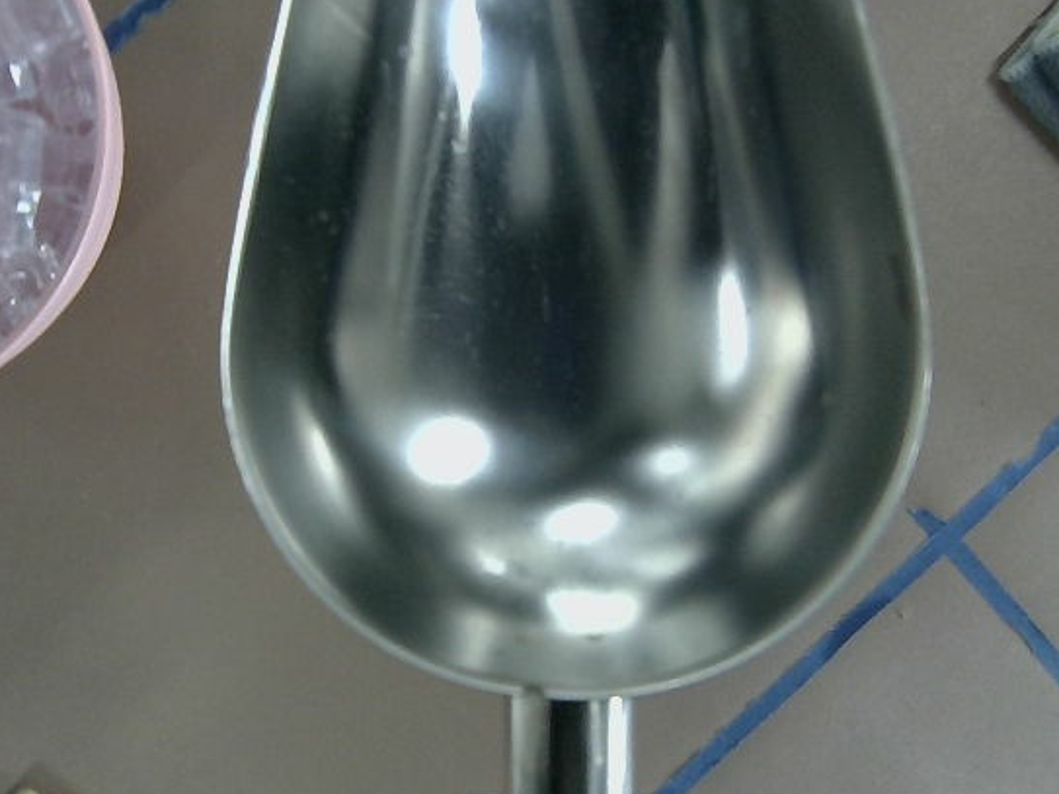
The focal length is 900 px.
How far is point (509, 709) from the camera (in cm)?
12.5
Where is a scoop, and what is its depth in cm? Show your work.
Pixel: (574, 346)
Edges: (223, 366), (927, 366)
Apparent size = 927 − 223 = 704 px
True size ≈ 11.0 cm
Distance = focal length × true size ÷ apparent size = 900 × 11.0 ÷ 704 = 14.1 cm
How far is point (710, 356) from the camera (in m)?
0.147
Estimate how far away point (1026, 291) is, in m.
0.396
